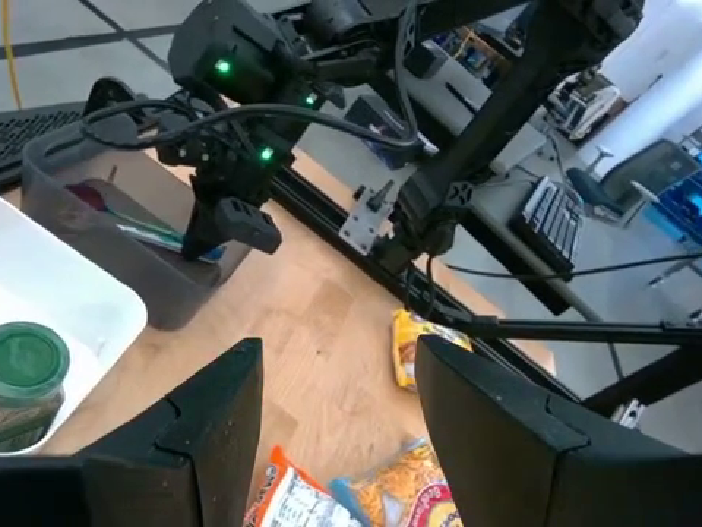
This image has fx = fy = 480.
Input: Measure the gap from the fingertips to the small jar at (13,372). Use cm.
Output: I estimate 19.3 cm.
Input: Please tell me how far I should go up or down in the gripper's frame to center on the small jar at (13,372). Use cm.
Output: Shift 7.2 cm down.
